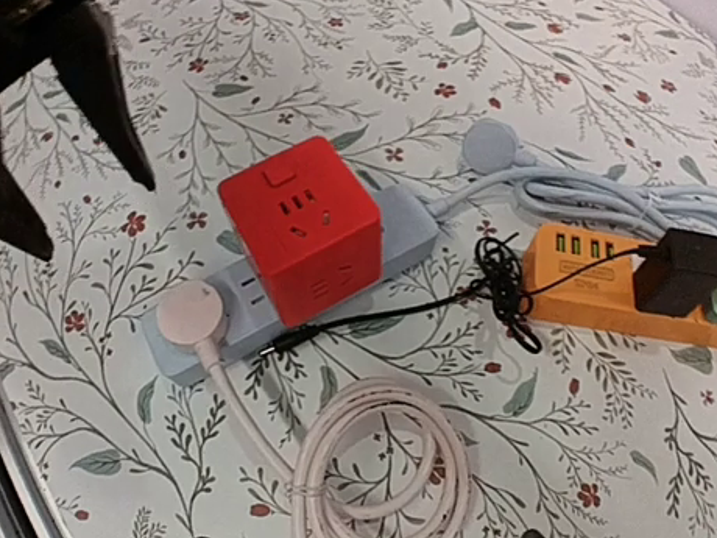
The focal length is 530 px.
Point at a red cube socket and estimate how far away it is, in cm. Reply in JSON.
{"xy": [304, 217], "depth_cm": 23.1}
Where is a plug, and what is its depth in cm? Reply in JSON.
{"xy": [678, 276], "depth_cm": 23.0}
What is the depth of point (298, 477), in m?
0.226
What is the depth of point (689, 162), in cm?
35.6
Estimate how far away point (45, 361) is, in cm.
29.3
